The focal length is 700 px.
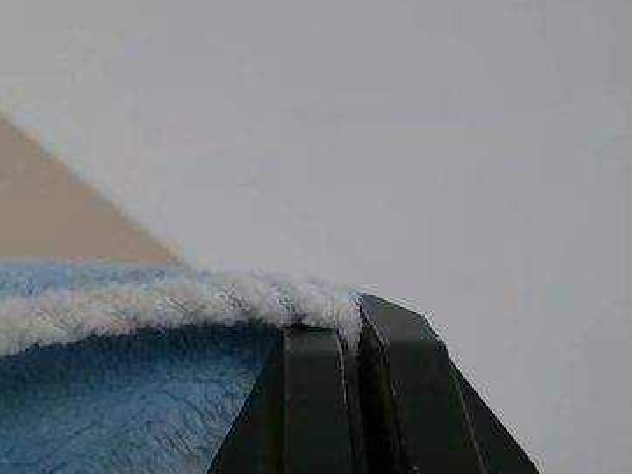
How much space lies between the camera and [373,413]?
0.076 meters

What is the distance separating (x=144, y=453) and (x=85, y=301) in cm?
2.5

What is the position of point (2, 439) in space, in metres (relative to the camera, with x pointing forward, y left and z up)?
(0.087, 0.041, -0.027)

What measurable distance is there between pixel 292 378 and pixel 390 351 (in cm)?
1.2

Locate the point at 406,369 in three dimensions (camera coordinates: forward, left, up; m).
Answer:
(0.076, -0.010, -0.015)

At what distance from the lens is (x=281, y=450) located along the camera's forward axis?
0.218ft

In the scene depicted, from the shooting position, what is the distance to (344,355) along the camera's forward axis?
0.282 feet

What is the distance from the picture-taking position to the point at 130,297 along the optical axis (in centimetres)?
8.0

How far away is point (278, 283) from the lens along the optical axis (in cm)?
8.8

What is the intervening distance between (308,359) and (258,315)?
0.011 meters

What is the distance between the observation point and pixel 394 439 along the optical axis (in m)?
0.068

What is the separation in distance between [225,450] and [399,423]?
0.059ft

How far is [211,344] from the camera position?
0.285ft

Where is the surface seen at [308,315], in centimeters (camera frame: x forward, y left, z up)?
(8.6, 0.1, -1.0)

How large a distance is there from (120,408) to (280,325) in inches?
0.95

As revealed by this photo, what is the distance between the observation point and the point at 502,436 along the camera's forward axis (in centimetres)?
7.2

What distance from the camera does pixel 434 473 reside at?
6.5cm
